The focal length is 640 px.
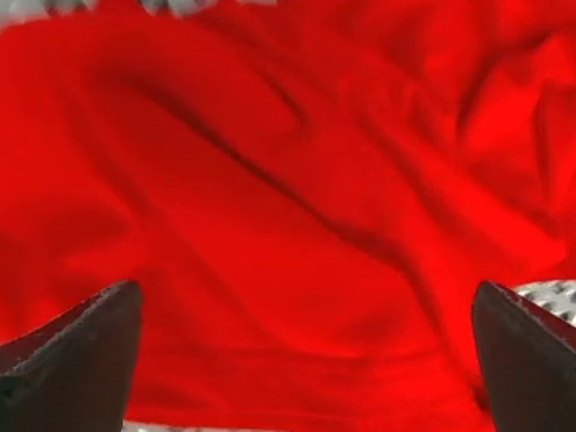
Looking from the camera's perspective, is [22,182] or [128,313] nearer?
[128,313]

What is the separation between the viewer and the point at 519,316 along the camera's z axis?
11.9 centimetres

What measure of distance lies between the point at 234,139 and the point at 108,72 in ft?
0.164

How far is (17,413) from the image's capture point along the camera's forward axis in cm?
8.9

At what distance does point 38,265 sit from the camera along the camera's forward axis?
22.9 centimetres

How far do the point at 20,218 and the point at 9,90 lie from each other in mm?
44

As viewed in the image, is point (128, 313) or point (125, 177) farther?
point (125, 177)

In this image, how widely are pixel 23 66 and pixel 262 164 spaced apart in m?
0.088

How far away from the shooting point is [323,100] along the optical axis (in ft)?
0.771

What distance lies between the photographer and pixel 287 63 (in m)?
0.235

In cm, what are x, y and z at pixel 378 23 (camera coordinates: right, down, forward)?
(3.4, -7.1, 23.5)

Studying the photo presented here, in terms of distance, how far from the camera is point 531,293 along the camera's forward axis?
0.266m

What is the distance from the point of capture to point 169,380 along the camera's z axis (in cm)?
23.3

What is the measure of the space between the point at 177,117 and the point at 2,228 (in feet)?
0.239

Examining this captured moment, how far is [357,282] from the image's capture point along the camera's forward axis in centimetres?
23.4

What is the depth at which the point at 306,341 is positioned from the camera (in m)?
0.231

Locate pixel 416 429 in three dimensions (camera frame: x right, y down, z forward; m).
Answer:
(0.048, 0.080, 0.238)

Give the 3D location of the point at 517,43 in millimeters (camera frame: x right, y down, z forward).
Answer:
(86, -65, 237)

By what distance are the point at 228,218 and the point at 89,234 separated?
0.049 meters

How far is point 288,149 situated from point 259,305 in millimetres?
57
